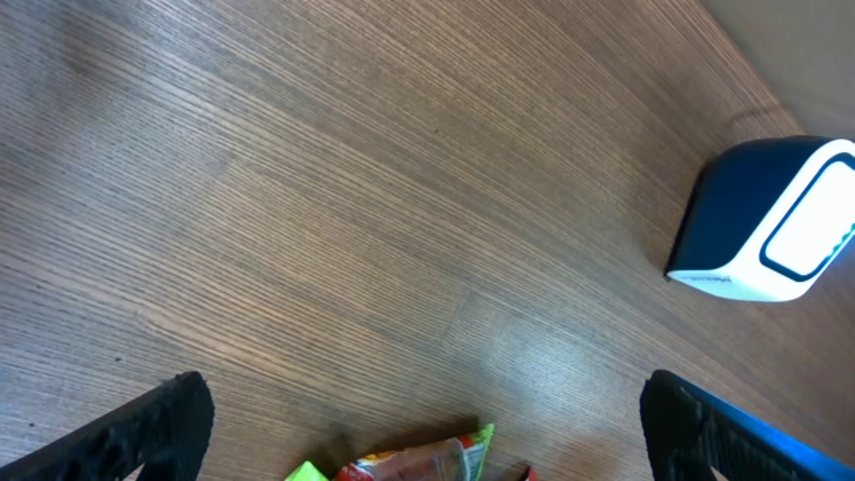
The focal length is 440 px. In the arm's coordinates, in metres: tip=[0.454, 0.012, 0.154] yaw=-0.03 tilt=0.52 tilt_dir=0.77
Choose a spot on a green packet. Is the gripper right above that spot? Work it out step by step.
Green packet: at (446, 460)
Where the gripper would land: (319, 275)
Error right in the image: about 0.074 m
Error up in the image: about -0.119 m
Image right, in the arm's axes = (cos(yaw), sin(yaw)) = (cos(-0.03), sin(-0.03)) = (1.000, -0.030)
Image up, in the arm's axes = (-sin(yaw), cos(yaw)) = (0.030, 1.000)
Move = error right * image right + error up * image up = 0.074 * (1.000, -0.030) + (-0.119) * (0.030, 1.000) = (0.070, -0.121) m
New position = tip + move = (0.454, 0.012) + (0.070, -0.121) = (0.524, -0.109) m
Distance to move = sqrt(0.070^2 + (-0.121)^2) = 0.140 m
Lined up (within 0.02 m)? 0.140 >= 0.02, so no
